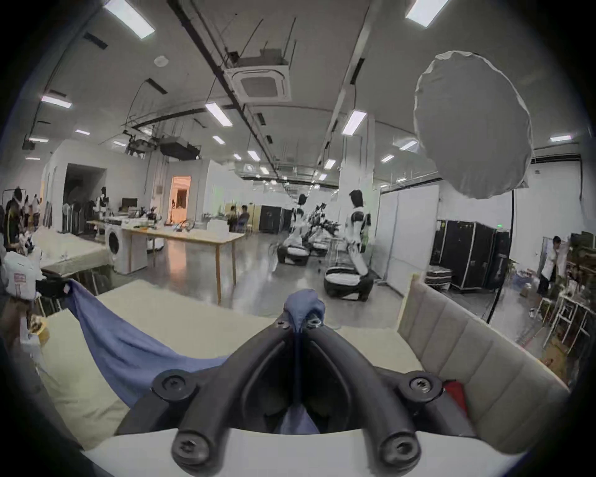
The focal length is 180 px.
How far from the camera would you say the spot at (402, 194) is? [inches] 109.3
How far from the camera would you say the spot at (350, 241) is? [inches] 89.9
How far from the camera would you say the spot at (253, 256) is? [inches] 166.4
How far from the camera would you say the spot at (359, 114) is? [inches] 118.0
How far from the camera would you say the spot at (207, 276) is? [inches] 104.9
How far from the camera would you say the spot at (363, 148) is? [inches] 203.0
